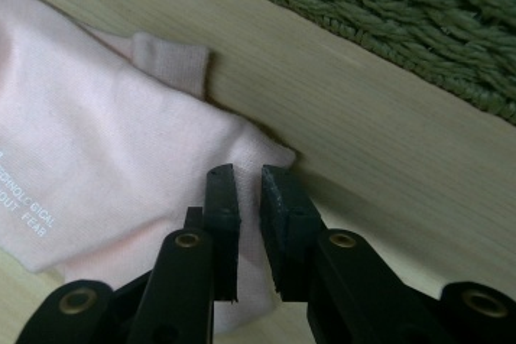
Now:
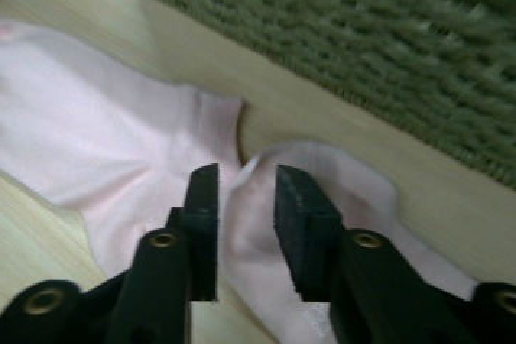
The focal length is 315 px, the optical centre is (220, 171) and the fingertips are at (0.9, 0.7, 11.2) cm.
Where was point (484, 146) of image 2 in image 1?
[506, 81]
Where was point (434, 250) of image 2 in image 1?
[436, 210]
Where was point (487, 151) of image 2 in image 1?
[509, 86]
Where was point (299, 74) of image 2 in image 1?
[276, 0]
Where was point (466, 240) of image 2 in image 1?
[474, 197]
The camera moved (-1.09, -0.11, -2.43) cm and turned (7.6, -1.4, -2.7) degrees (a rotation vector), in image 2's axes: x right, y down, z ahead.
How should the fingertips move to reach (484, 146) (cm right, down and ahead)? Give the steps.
In image 1: (506, 81)
Lens distortion: small
Without the rotation = (506, 81) rotated by (-7.6, 1.4, 2.7) degrees = (516, 137)
Disparity in x = 516 − 484 = 32 px
Pixels from centre = 516 − 220 = 296 px
Depth = (focal length × move right − pixels from centre × move ahead) ÷ disparity = (315 × (-1.09) − 296 × (-2.43)) ÷ 32 = (-343.35 − (-719.28)) ÷ 32 = 375.93 ÷ 32 = 11.7 cm
Right of the camera = (x − centre x) × depth ÷ focal length = (484 − 220) × 11.7 ÷ 315 = 9.8 cm
Down from the camera = (y − centre y) × depth ÷ focal length = (146 − 171) × 11.7 ÷ 315 = -0.9 cm
From the fingertips = (right, down, depth) − fingertips = (9.8, -0.9, 11.7) − (0.9, 0.7, 11.2) = (8.9, -1.6, 0.5) cm
Would closing now pinch that exact spot? no
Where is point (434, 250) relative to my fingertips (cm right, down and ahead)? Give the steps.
In image 1: (436, 210)
Lens distortion: small
Without the rotation = (436, 210) rotated by (-7.6, 1.4, 2.7) degrees = (451, 265)
Disparity in x = 451 − 434 = 17 px
Pixels from centre = 451 − 220 = 231 px
Depth = (focal length × move right − pixels from centre × move ahead) ÷ disparity = (315 × (-1.09) − 231 × (-2.43)) ÷ 17 = (-343.35 − (-561.33)) ÷ 17 = 217.98 ÷ 17 = 12.8 cm
Right of the camera = (x − centre x) × depth ÷ focal length = (434 − 220) × 12.8 ÷ 315 = 8.7 cm
Down from the camera = (y − centre y) × depth ÷ focal length = (250 − 171) × 12.8 ÷ 315 = 3.2 cm
From the fingertips = (right, down, depth) − fingertips = (8.7, 3.2, 12.8) − (0.9, 0.7, 11.2) = (7.8, 2.5, 1.6) cm
Would closing now pinch that exact spot? no
